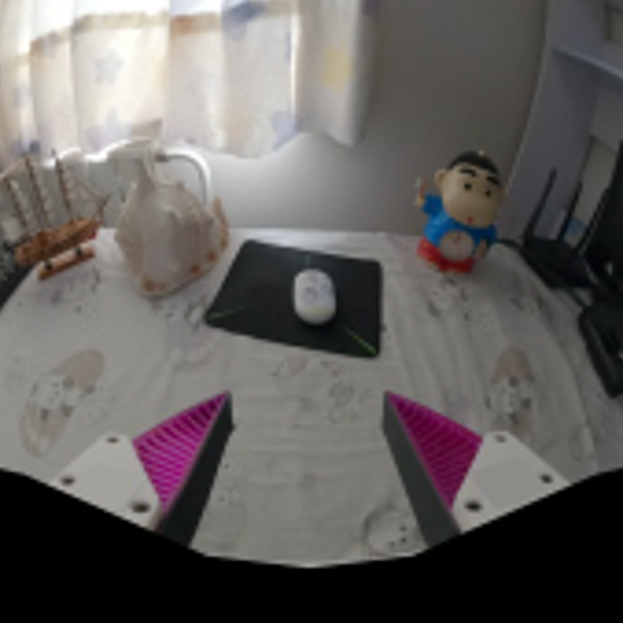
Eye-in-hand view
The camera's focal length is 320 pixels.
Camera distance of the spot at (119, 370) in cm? Looks like 36.9 cm.
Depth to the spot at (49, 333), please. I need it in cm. The camera is 37.7 cm from the spot at (49, 333).
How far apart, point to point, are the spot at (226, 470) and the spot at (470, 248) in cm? 50.9 cm or so.
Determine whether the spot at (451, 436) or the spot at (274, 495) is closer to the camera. That's the spot at (451, 436).
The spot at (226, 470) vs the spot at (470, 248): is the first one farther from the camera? no
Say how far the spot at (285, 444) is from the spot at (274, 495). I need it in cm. That's roughly 6.4 cm.
